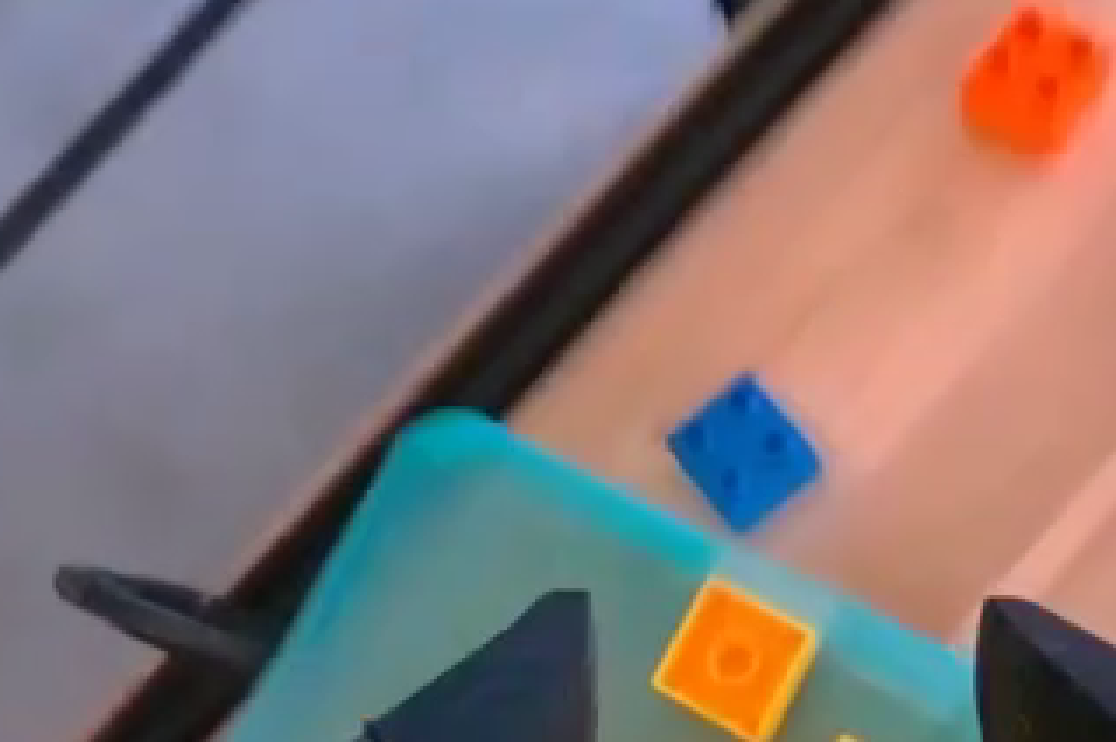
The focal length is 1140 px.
Please work out how wide the small orange-red block seen at column 1037, row 82 is. Reply in plain English.
Answer: 3.6cm wide.
What depth would a depth sensor at the camera report for the blue block seen at column 739, row 449? Reply in plain English.
Answer: About 31.5cm from the camera.
Can you tell how far the small orange-red block seen at column 1037, row 82 is from the camera? Reply in plain English.
Answer: About 32.9cm from the camera.
Judging by the image, how wide do you think the square orange block seen at column 739, row 652 is? Reply in plain English.
Answer: I'd estimate 3.4cm.
Is the blue block seen at column 739, row 449 more than 4.8cm in width?
Answer: No
